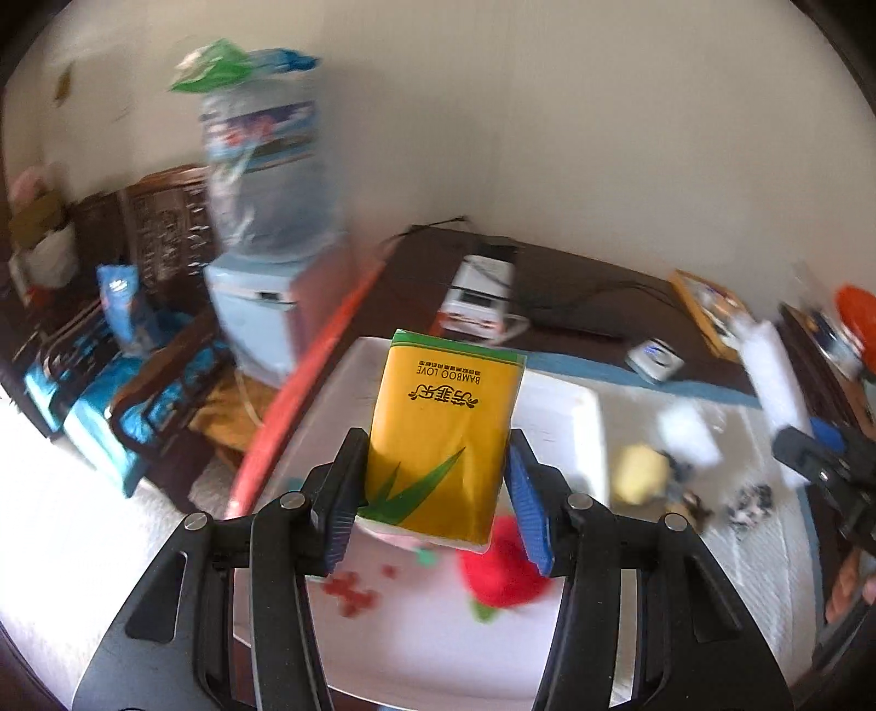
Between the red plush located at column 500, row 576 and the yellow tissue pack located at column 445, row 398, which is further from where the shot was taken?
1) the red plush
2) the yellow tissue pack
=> 1)
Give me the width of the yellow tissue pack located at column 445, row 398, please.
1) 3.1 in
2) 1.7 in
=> 2)
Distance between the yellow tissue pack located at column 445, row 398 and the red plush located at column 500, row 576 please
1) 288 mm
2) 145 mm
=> 2)
